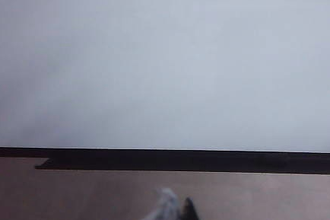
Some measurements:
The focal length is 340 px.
- end effector tip to the whiteboard at (191, 26) distance: 34 cm.
